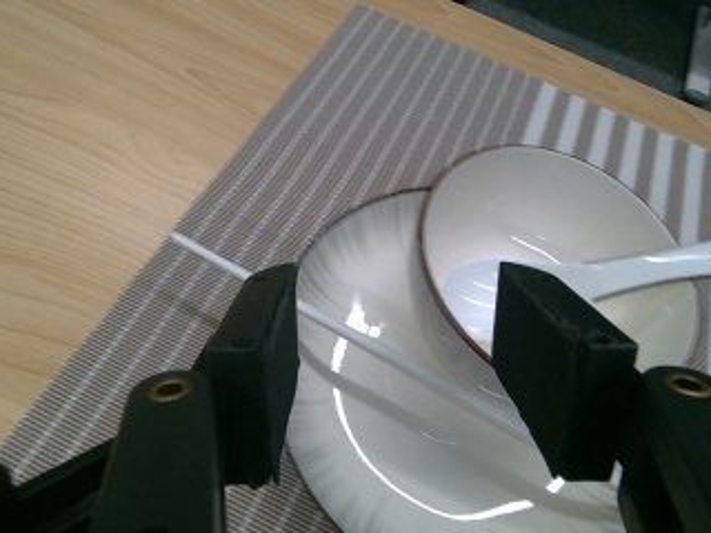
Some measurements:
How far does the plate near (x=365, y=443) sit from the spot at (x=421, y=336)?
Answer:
about 5.7 cm
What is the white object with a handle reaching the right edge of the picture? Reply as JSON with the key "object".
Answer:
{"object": "spoon"}
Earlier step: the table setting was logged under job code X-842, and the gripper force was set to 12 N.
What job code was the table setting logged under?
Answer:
The table setting was logged under job code X-842.
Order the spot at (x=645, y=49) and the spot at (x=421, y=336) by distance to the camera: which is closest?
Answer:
the spot at (x=421, y=336)
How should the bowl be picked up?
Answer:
Gently by the rim, keeping it level.
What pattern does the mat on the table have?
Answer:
The mat has grey and white stripes.
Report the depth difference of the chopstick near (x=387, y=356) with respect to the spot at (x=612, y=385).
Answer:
about 15.6 cm
